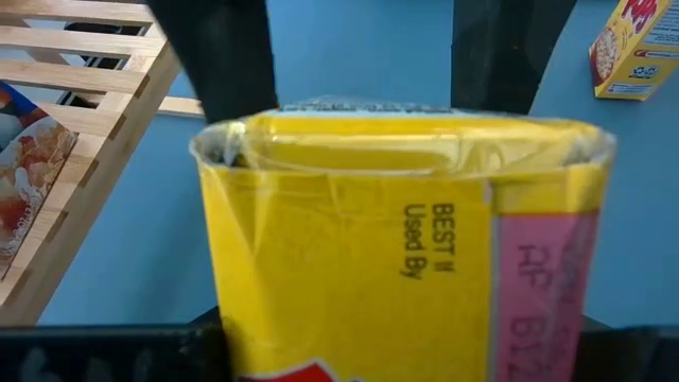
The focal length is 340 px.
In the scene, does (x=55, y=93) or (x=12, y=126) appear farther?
(x=55, y=93)

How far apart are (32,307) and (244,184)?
15.5cm

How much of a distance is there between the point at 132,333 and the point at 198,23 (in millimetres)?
58

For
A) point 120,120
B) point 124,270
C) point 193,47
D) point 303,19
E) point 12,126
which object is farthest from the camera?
point 303,19

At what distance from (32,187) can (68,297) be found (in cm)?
22.8

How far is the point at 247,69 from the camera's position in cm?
7.9

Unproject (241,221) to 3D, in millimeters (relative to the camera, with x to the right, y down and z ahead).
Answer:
(-16, 4, 54)

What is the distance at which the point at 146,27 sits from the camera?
0.206 meters

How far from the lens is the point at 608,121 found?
33.1 cm

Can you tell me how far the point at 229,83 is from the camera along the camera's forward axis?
7.3 cm

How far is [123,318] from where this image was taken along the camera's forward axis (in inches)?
11.76

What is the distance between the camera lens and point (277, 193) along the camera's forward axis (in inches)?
2.08

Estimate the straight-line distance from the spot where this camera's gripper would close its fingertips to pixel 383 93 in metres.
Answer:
0.300

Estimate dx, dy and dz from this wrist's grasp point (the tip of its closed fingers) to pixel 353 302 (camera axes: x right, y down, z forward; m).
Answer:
(-0.008, -0.002, -0.055)

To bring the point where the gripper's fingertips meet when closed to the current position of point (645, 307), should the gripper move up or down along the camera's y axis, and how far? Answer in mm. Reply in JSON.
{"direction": "down", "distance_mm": 67}

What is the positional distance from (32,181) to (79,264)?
23.0 centimetres

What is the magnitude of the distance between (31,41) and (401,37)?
346 millimetres

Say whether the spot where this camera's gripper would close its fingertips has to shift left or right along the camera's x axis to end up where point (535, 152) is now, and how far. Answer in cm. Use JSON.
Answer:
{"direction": "right", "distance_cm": 1.9}

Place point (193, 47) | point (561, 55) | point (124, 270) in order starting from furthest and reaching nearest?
1. point (561, 55)
2. point (124, 270)
3. point (193, 47)

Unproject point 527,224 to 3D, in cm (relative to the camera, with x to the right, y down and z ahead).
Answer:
(2.8, 0.5, 5.2)

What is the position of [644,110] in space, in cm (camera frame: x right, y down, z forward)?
(29.5, -8.1, 33.2)

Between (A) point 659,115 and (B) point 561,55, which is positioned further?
(B) point 561,55

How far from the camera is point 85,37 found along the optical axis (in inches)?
8.02

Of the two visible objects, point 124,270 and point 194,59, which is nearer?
point 194,59

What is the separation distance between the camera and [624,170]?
30.8 centimetres

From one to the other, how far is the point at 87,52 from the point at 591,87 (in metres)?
0.435

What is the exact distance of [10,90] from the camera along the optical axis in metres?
0.137
